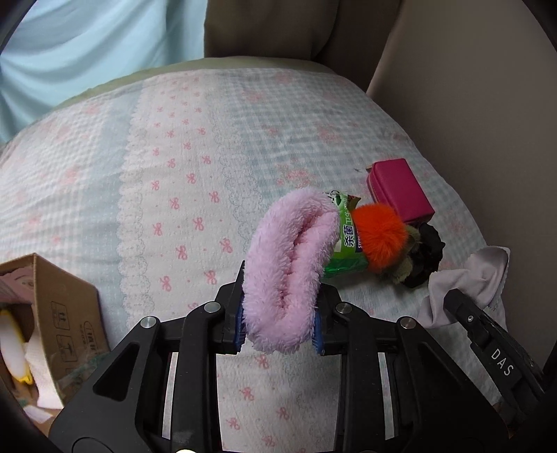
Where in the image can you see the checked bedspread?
(181, 167)

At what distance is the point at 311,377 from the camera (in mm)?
159

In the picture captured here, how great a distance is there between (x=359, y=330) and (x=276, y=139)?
29.1 centimetres

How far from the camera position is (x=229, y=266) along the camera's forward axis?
0.206 m

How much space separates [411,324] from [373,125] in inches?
16.16

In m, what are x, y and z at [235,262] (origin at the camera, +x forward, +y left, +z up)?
(0.209, 0.044, -0.049)

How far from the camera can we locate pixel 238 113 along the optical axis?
32.8cm

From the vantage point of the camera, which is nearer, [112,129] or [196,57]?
[112,129]

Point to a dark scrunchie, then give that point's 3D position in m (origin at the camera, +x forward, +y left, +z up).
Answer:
[425, 258], at (0.200, -0.167, -0.052)

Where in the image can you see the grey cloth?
(467, 282)

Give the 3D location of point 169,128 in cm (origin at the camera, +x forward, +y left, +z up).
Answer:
(28.8, 17.2, 13.4)

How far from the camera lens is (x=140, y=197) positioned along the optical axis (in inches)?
8.81

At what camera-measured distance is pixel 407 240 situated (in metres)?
0.196

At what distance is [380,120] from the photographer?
0.400m

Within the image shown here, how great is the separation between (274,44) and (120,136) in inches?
19.68

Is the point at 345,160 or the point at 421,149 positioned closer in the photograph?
the point at 345,160

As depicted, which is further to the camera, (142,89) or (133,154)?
(142,89)

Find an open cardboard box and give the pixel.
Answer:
(66, 314)

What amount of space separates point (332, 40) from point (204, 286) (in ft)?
2.392

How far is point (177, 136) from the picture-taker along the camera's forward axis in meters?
0.281

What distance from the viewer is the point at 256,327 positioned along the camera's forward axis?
0.071 metres

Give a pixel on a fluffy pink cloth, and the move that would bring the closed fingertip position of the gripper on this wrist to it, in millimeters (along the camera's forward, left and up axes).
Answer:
(292,265), offset (-43, -6, 13)
